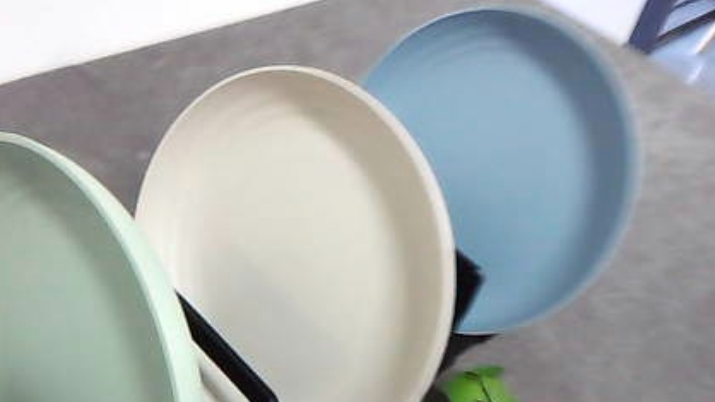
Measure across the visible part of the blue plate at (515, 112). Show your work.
True size ≈ 19.1 cm
Edge pixels: (465, 12), (572, 297)
Apparent size = √((572 − 465)² + (297 − 12)²) = 304 px
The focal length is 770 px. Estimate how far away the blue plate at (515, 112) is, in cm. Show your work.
Distance from the camera = focal length × true size / apparent size = 770 × 19.1 / 304 = 48.4 cm
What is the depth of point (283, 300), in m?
0.41
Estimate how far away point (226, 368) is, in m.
0.38
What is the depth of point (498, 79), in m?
0.49
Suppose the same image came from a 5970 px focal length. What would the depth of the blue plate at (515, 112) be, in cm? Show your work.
Distance from the camera = focal length × true size / apparent size = 5970 × 19.1 / 304 = 375.1 cm
